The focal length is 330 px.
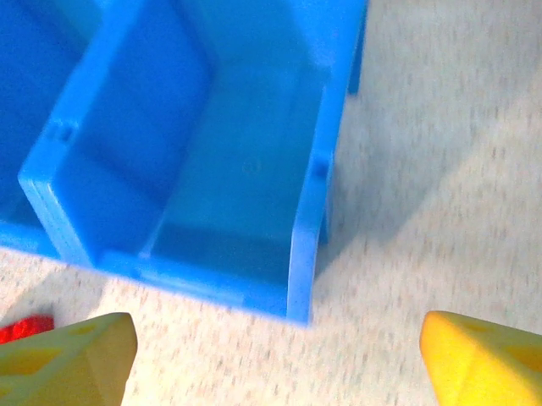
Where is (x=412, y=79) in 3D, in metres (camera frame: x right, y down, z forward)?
(0.122, -0.111, 0.286)

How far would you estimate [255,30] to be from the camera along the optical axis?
283 millimetres

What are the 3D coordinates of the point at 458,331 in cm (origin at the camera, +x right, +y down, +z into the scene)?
(4.3, 2.9, 7.5)

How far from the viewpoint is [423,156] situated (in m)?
0.260

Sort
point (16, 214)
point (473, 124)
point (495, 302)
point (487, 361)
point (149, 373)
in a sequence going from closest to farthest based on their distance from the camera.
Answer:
point (487, 361) < point (495, 302) < point (149, 373) < point (473, 124) < point (16, 214)

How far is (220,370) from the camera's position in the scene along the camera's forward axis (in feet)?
0.754

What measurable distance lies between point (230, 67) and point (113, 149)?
0.159 metres

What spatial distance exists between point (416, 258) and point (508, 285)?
0.059m

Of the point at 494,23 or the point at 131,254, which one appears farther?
the point at 494,23

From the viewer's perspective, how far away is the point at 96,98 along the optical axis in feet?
0.626

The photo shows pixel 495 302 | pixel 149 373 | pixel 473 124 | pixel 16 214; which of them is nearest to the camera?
pixel 495 302

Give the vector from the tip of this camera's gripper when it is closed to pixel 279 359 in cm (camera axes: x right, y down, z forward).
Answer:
(0.3, 7.1, 13.3)

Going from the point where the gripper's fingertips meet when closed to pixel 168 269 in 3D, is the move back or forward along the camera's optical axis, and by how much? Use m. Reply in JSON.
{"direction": "forward", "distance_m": 0.112}

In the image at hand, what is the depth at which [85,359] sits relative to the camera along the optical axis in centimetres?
7.0

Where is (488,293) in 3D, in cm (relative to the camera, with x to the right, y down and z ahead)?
(14.4, 5.8, 21.8)

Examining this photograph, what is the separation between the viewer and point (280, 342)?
0.230 meters

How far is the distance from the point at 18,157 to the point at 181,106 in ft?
0.492

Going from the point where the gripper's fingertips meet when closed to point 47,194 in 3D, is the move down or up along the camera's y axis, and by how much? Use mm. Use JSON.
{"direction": "up", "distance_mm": 41}

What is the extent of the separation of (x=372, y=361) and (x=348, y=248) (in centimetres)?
7.7

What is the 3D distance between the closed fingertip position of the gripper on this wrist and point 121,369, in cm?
4.2

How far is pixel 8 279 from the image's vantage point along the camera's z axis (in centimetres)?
28.5

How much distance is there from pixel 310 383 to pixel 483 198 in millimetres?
180

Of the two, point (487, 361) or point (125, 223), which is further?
point (125, 223)

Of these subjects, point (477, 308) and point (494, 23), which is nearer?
point (477, 308)

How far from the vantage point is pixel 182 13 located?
0.830 feet

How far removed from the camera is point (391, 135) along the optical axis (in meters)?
0.271

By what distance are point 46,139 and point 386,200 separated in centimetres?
22.6
